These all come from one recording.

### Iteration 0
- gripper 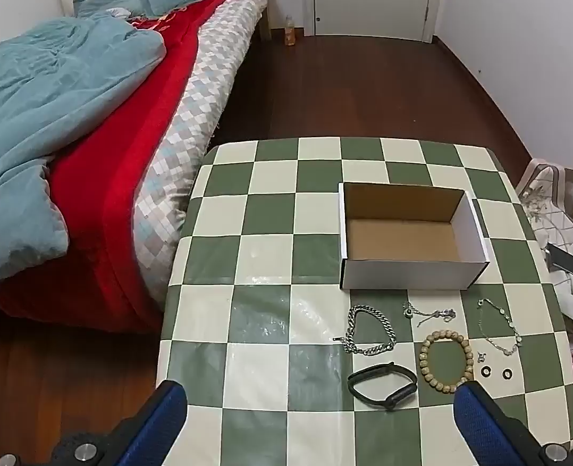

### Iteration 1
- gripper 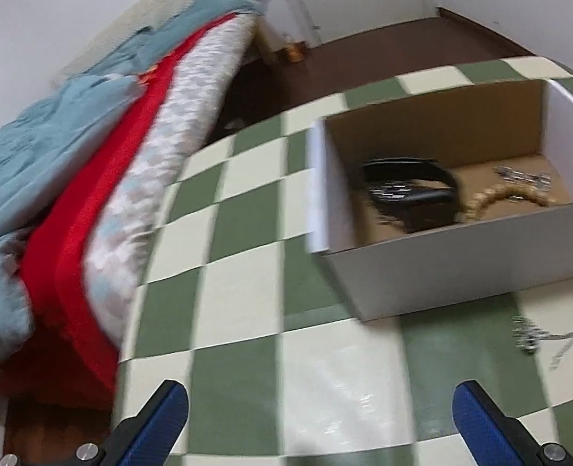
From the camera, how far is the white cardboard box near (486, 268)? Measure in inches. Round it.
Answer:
approx. 5 inches
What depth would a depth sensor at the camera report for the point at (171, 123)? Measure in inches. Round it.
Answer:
approx. 23 inches
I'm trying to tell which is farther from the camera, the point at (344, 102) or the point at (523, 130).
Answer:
the point at (344, 102)
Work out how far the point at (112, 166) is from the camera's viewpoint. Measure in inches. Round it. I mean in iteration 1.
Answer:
approx. 19 inches
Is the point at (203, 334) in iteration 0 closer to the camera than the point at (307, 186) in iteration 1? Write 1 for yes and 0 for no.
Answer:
0
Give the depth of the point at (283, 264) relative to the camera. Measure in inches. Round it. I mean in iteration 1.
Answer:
approx. 9 inches
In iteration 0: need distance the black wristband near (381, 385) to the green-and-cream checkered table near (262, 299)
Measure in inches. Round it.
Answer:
approx. 7 inches
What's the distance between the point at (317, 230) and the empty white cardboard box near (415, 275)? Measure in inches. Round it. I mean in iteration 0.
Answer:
approx. 6 inches
